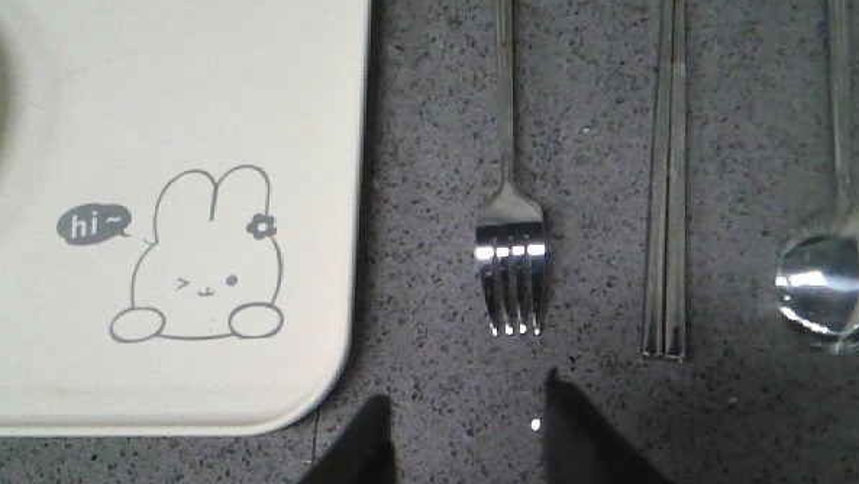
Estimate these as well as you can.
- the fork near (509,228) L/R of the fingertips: right
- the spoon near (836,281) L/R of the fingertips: right
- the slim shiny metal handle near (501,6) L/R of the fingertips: right
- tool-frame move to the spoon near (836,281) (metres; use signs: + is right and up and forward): (+0.121, -0.023, +0.120)
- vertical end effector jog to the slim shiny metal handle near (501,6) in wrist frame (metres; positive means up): +0.060
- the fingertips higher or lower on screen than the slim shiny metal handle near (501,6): lower
